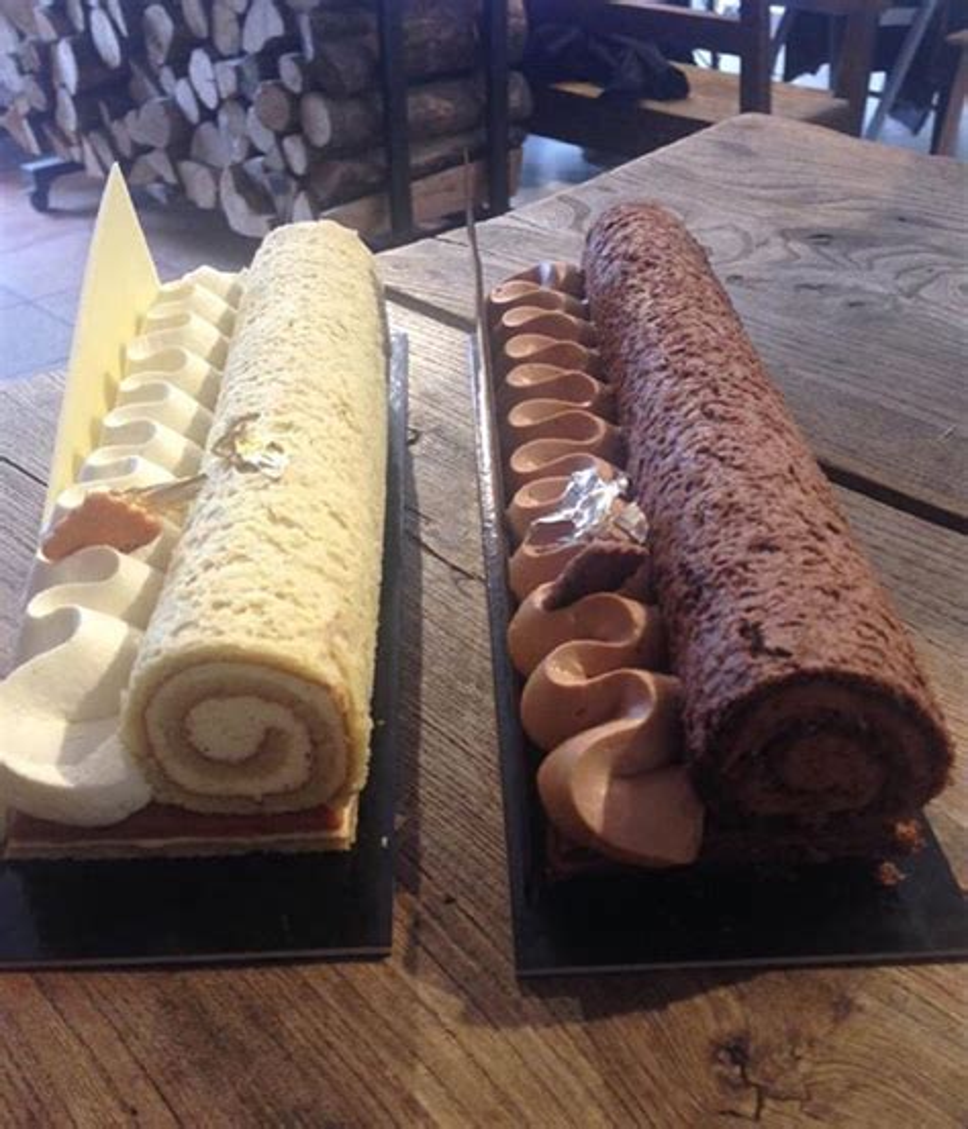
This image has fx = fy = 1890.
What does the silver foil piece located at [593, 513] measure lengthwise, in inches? around 1.1 in
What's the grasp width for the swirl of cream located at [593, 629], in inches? It's about 1.3 in across.
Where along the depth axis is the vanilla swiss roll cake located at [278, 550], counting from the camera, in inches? 17.2 in.
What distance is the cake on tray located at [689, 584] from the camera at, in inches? Depth: 17.2 in.
